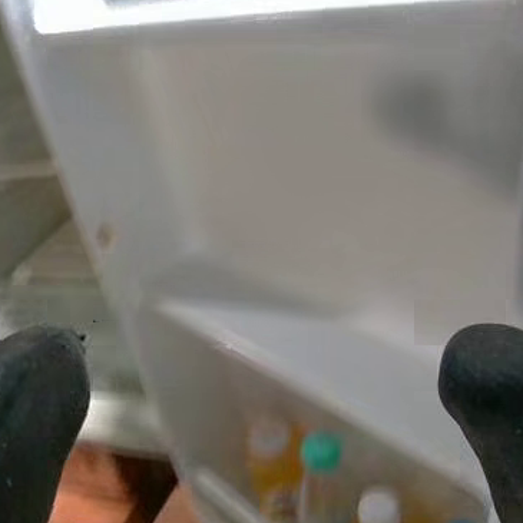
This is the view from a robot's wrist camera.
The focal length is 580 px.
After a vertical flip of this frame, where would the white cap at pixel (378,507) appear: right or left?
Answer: Right
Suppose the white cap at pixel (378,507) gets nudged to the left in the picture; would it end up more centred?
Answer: Yes
